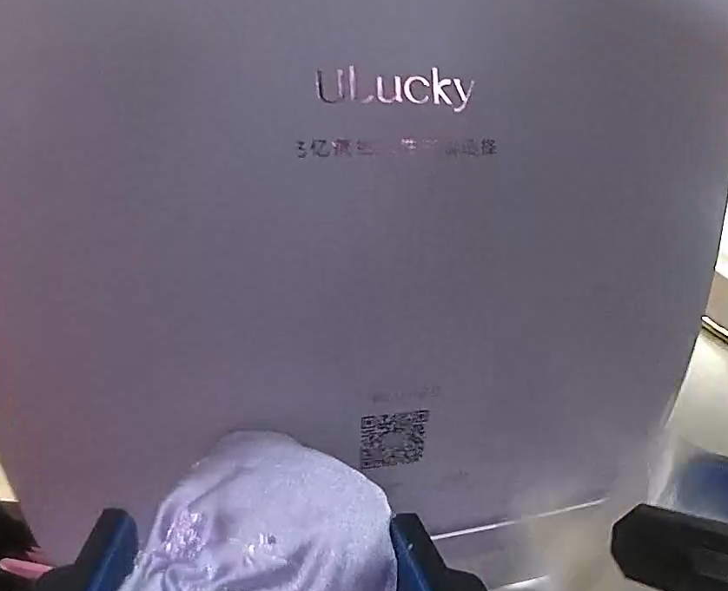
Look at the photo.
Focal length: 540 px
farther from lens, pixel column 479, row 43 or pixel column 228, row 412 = Pixel column 228, row 412
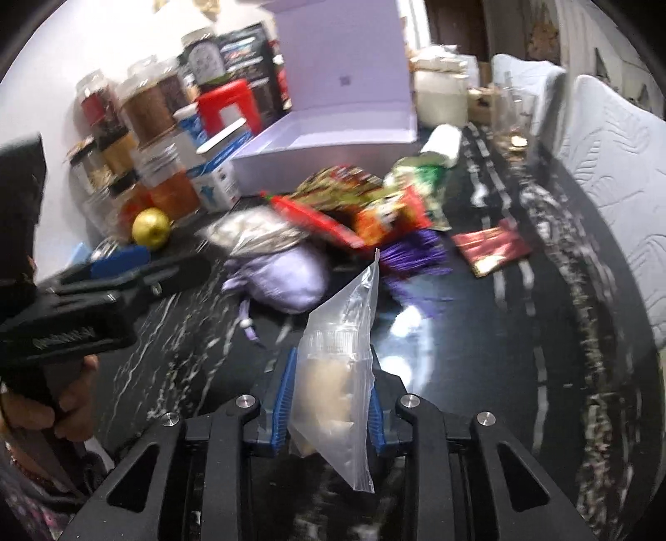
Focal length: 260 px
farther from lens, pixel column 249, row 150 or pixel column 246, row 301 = Pixel column 249, row 150
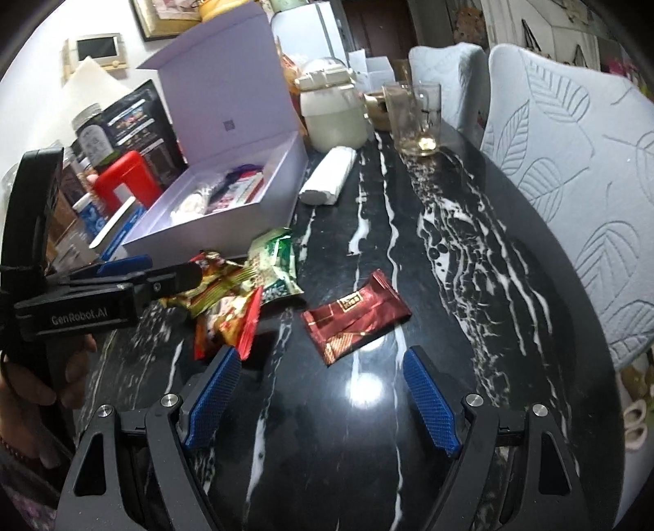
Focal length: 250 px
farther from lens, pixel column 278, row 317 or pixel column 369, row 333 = Pixel column 278, row 317
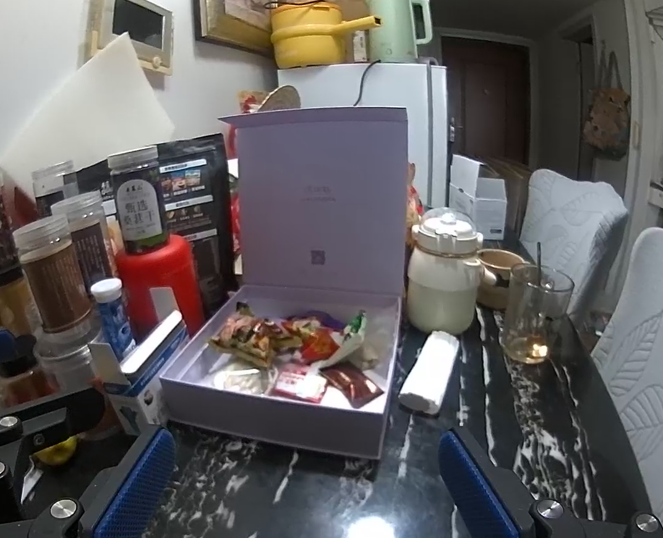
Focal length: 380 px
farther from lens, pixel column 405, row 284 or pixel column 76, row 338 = Pixel column 405, row 284
